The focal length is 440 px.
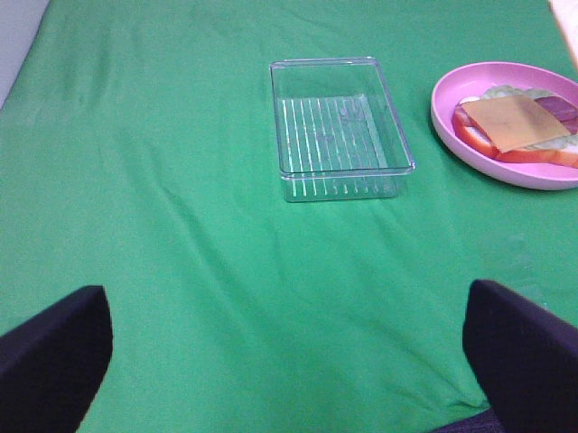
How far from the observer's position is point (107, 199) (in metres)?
0.46

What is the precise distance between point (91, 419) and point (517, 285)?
0.37 metres

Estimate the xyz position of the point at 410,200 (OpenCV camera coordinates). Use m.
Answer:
(0.130, 0.004, 0.470)

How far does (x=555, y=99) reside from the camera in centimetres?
54.0

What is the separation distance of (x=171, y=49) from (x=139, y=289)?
1.255ft

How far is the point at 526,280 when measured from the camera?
0.41 metres

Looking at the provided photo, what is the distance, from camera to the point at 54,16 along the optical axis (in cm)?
68.6

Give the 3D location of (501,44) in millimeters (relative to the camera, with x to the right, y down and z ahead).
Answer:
(317, -225, 665)

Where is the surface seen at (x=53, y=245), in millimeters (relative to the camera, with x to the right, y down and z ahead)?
(-220, 46, 424)

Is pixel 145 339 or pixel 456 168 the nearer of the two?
pixel 145 339

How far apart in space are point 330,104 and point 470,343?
476mm

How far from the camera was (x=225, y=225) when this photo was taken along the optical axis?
1.454ft

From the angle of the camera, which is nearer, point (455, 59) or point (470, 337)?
point (470, 337)

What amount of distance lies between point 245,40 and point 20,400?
63.8 centimetres

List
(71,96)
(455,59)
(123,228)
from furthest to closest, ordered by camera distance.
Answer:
(455,59), (71,96), (123,228)

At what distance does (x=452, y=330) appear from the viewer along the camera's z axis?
37.9cm

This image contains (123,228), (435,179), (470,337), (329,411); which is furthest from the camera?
(435,179)

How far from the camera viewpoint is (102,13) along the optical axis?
69.6 cm

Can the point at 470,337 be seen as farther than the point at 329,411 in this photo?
No

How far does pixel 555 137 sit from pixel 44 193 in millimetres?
549

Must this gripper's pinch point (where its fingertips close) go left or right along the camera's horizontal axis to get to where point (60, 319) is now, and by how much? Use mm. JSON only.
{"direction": "left", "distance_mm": 48}

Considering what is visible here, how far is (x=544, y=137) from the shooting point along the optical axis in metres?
0.49

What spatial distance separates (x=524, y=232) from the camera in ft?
1.46

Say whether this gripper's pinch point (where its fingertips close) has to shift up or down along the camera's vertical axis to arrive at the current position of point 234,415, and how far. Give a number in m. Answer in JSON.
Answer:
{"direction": "down", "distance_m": 0.131}

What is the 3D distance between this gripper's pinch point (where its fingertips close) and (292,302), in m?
0.28

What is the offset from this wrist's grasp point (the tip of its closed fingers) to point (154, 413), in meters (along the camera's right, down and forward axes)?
(-0.098, 0.129, 0.212)

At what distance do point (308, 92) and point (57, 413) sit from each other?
519 mm
